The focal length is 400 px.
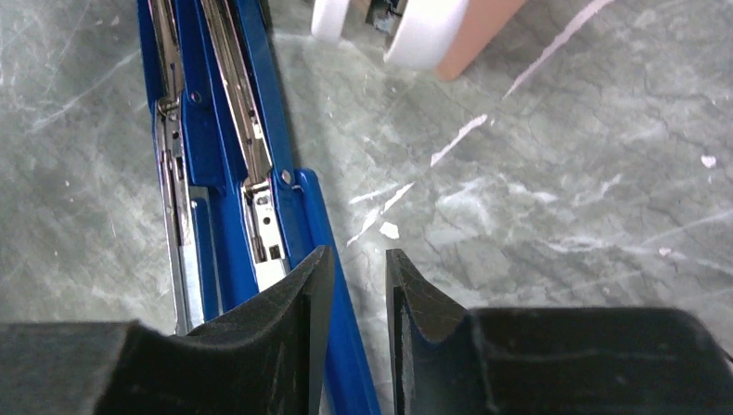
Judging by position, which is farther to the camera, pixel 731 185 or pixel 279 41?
pixel 279 41

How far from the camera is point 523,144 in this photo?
16.1 cm

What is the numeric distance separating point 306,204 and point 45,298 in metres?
0.201

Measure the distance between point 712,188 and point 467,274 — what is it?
9.3 cm

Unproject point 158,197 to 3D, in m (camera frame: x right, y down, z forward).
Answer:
(-0.116, -0.006, 0.225)

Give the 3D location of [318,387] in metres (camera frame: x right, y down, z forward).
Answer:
(-0.014, 0.054, 0.120)

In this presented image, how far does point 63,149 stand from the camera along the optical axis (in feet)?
0.823

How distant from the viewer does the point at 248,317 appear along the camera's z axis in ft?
0.278

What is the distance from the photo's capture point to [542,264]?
15.9 centimetres

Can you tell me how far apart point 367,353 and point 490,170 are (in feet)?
0.320

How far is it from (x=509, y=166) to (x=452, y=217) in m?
0.031

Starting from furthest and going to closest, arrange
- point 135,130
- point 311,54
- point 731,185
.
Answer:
point 135,130 → point 311,54 → point 731,185

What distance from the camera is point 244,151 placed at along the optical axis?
0.175 metres

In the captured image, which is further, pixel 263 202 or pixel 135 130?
pixel 135 130

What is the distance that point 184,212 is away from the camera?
18.4 centimetres

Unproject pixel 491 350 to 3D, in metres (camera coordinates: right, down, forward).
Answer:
(0.010, 0.012, 0.033)

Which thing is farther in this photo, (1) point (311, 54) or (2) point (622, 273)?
(1) point (311, 54)

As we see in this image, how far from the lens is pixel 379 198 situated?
0.182m

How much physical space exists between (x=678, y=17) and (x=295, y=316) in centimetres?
16.9

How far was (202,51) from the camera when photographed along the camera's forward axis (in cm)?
18.7

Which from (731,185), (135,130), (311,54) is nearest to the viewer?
(731,185)

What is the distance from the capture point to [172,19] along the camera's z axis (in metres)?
0.192

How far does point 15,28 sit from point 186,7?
164 millimetres
